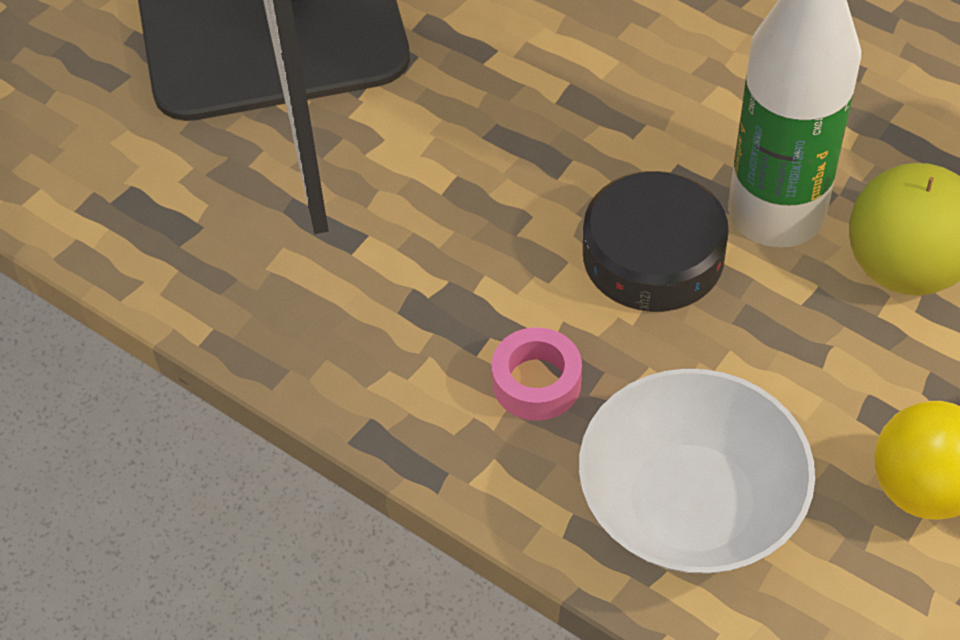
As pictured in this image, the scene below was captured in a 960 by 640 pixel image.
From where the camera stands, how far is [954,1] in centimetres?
115.2

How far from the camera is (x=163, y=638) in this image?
191.6 cm

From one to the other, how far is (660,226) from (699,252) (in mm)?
29

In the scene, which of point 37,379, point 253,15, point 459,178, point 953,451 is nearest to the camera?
point 953,451

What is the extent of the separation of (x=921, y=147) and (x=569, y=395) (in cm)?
29.5

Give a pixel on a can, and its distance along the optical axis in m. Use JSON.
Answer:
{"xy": [654, 241], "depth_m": 0.999}

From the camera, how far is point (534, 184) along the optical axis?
1.071m

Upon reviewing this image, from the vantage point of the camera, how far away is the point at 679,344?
39.34 inches

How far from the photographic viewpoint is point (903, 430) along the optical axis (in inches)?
35.33

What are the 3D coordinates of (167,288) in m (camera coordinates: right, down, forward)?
(-0.188, -0.019, 1.033)

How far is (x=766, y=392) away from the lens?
0.935m

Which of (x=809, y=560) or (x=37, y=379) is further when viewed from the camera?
(x=37, y=379)

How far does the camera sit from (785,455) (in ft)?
3.045

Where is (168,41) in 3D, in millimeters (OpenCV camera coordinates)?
(-206, -184, 1138)

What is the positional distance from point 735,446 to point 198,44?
1.484 feet

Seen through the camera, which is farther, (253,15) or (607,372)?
(253,15)

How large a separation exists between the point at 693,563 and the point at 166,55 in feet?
1.621

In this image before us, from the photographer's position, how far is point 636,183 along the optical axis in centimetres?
102.4
